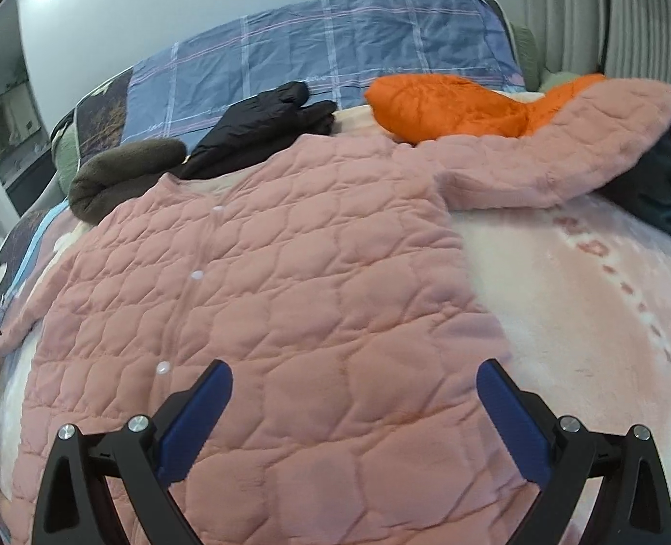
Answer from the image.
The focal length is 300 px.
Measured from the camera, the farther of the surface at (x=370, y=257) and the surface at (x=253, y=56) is the surface at (x=253, y=56).
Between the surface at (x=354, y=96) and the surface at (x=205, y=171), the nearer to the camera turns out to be the surface at (x=205, y=171).
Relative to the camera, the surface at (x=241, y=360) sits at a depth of 17 centimeters.
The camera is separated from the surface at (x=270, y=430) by 13 centimeters.
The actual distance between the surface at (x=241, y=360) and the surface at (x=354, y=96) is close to 93 centimeters.
